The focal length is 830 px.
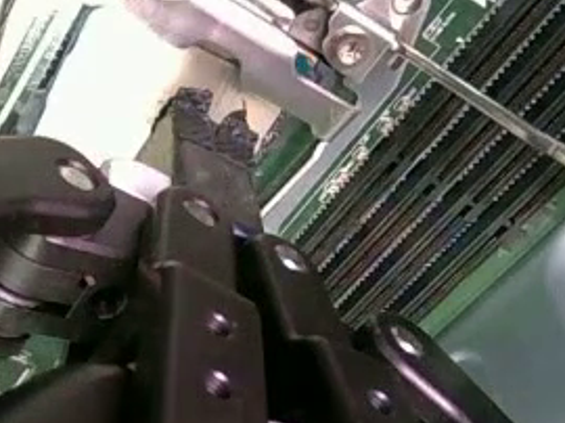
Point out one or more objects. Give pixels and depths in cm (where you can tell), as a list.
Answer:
- cover (239, 9): 15.3 cm
- thin locking lever rod (549, 149)

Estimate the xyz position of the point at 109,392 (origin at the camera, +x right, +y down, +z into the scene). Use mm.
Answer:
(-17, 18, 83)

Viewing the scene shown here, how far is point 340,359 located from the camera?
0.101 meters

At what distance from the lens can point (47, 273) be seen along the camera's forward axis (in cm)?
10.4

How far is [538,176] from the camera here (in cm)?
19.0

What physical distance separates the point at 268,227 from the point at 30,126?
59 millimetres

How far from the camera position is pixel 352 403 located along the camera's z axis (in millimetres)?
93

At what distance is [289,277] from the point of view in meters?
0.122

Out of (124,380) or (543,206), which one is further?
(543,206)

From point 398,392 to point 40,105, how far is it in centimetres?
10.3

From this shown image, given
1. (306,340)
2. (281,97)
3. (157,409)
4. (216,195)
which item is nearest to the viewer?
(157,409)

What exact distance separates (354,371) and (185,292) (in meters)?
0.022

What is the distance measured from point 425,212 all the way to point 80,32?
3.40 inches

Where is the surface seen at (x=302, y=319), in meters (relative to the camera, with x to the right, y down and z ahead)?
(0.002, 0.014, 0.111)

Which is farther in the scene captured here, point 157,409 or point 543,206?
point 543,206

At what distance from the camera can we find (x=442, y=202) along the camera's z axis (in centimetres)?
19.3

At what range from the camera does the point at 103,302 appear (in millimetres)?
112

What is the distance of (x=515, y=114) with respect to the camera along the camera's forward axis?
0.590ft
